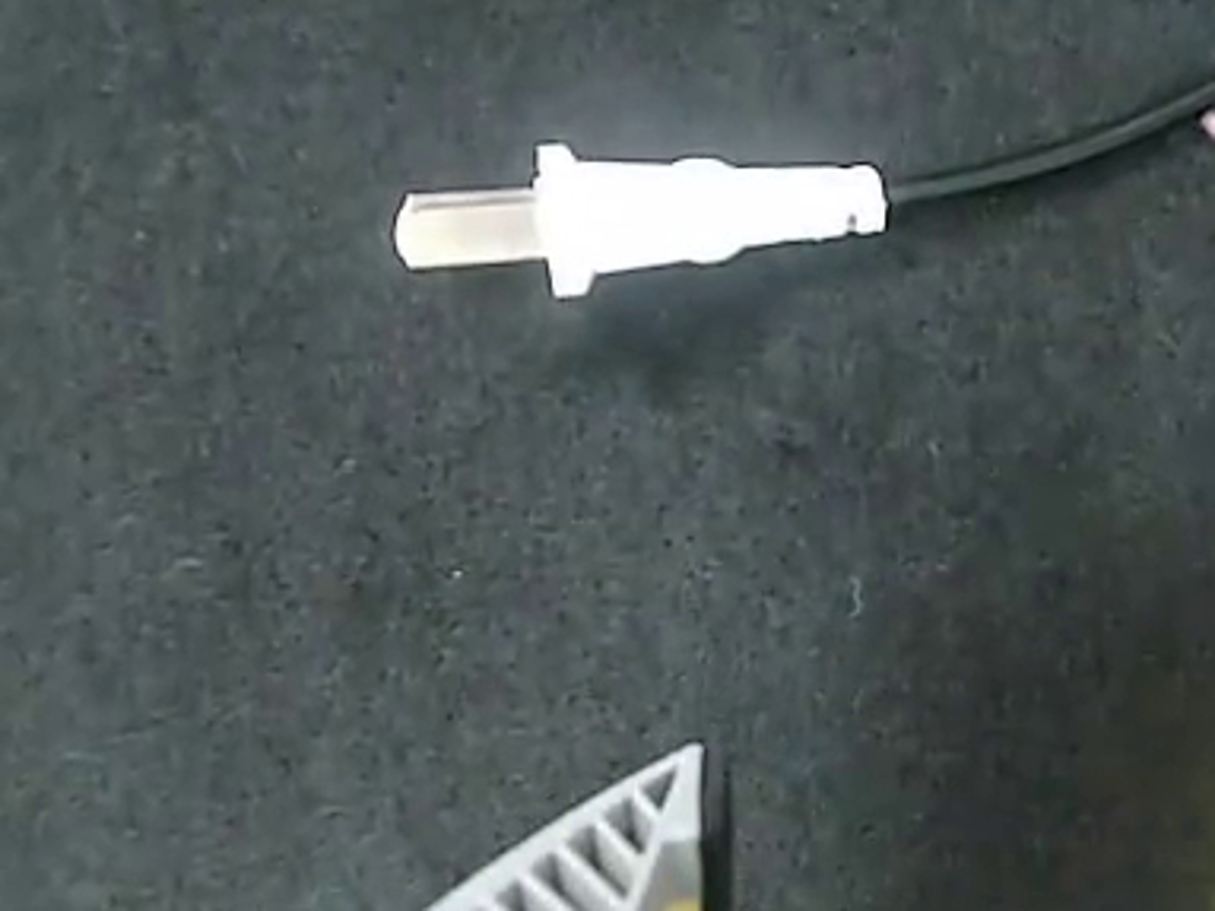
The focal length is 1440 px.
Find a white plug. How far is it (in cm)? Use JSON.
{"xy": [594, 220], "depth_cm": 16.0}
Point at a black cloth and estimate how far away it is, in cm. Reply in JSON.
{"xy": [258, 563], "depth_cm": 16.9}
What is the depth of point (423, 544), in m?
0.168
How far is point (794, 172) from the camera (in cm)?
16.6
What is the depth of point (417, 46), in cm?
17.5
